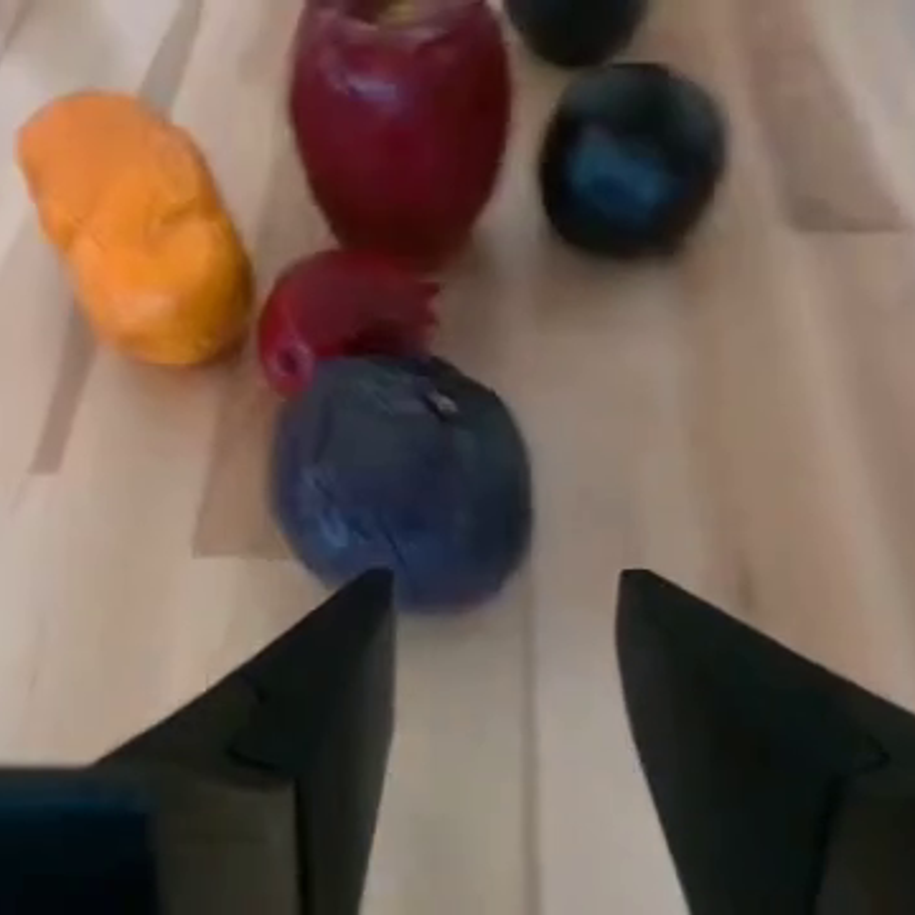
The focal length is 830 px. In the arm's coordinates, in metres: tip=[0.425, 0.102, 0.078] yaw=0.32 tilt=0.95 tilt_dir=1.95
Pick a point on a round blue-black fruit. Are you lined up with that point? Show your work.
Round blue-black fruit: pixel (397, 448)
Spot straight below the gripper: (515, 775)
Error right in the image ≈ -0.021 m
Error up in the image ≈ 0.053 m
Image right, in the arm's axes = (cos(yaw), sin(yaw)) = (cos(0.32), sin(0.32)) = (0.949, 0.315)
Image up, in the arm's axes = (-sin(yaw), cos(yaw)) = (-0.315, 0.949)
Move = error right × image right + error up × image up = -0.021 × (0.949, 0.315) + 0.053 × (-0.315, 0.949) = (-0.037, 0.044) m
Target = tip + move = (0.425, 0.102) + (-0.037, 0.044) = (0.388, 0.146) m
Length of the move = √((-0.037)² + 0.044²) = 0.057 m
Lined up (within 0.02 m)? 0.057 ≥ 0.02, so no
